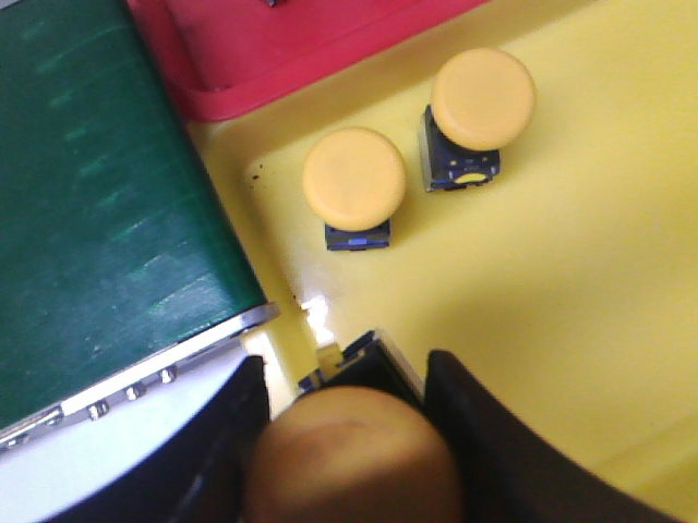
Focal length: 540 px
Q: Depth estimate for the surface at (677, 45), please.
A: 27.7 centimeters or so.
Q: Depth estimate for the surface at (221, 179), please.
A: 24.8 centimeters or so.
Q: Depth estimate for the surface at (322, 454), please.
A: 8.5 centimeters or so.
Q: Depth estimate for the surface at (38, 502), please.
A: 25.3 centimeters or so.
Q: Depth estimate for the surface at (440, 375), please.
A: 10.2 centimeters or so.
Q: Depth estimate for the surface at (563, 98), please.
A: 27.4 centimeters or so.
